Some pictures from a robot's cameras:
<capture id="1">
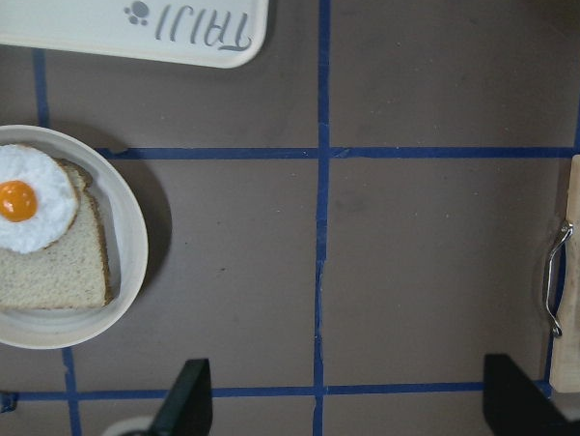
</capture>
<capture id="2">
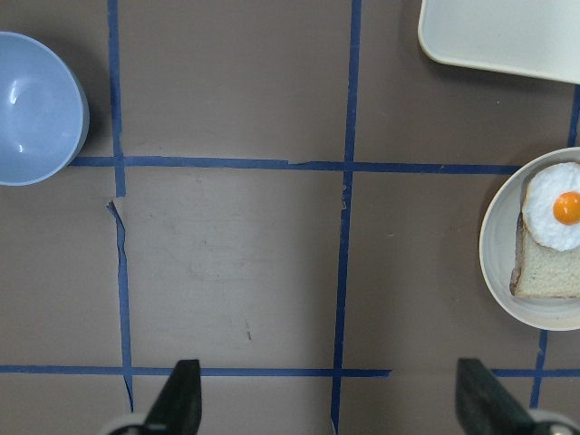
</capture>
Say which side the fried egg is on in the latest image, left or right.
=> right
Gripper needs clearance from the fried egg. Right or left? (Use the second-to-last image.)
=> right
